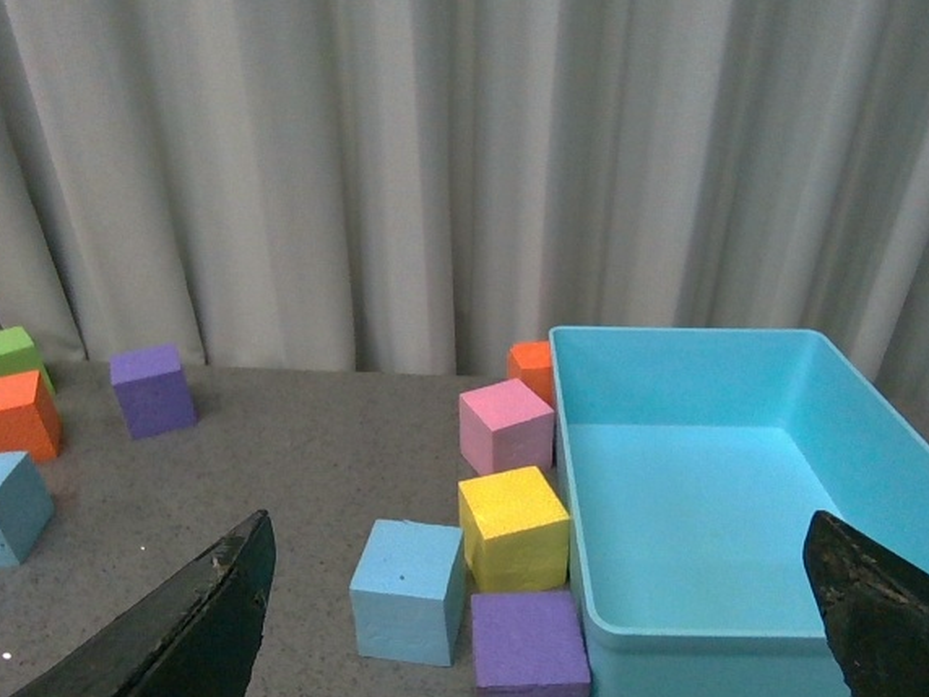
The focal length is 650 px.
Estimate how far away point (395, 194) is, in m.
0.62
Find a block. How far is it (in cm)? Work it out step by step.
Location: (410, 577)
Edge pixels: (398, 660), (416, 523)
Apparent size = √((416 − 398)² + (660 − 523)²) = 138 px
True size ≈ 8.4 cm
Distance from the camera = focal length × true size ÷ apparent size = 650 × 8.4 ÷ 138 = 39.6 cm
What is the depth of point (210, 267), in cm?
69.0
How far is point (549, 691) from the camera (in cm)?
32.7
